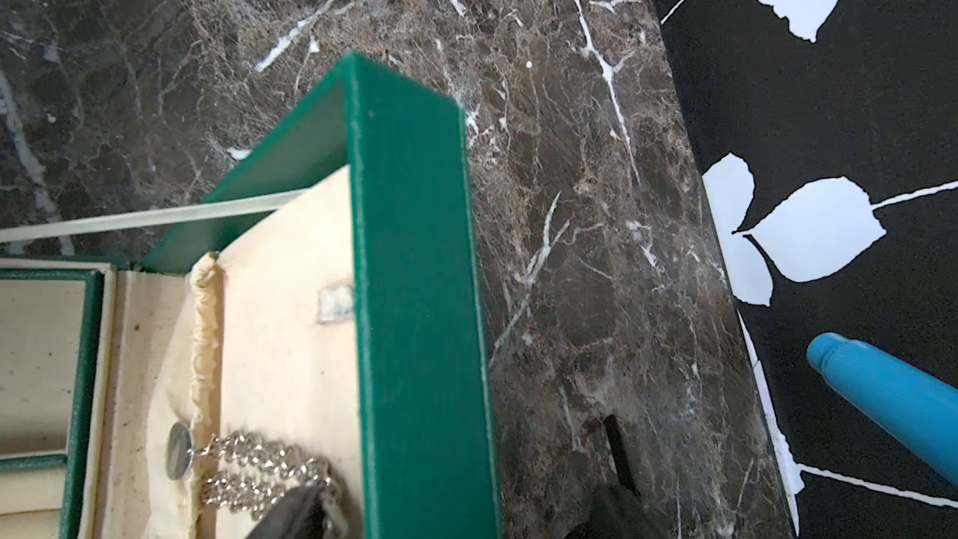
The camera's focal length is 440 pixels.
Between the round snap near <179, 452> and the blue cylinder near <944, 445>, which lies closer to the gripper fingers?
The round snap
